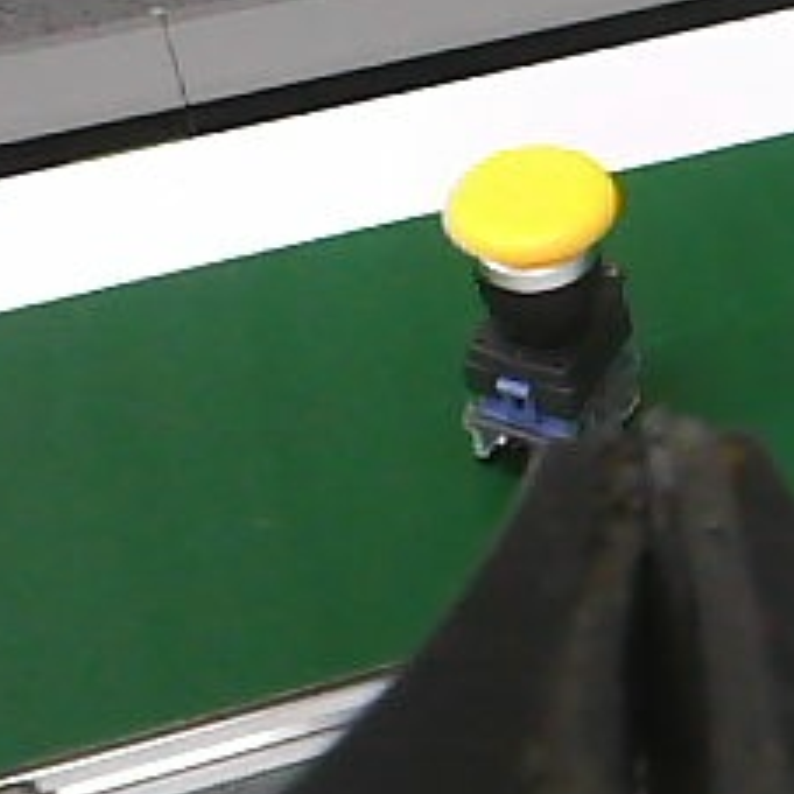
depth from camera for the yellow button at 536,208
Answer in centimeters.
35.5
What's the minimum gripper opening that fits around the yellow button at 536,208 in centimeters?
3.6
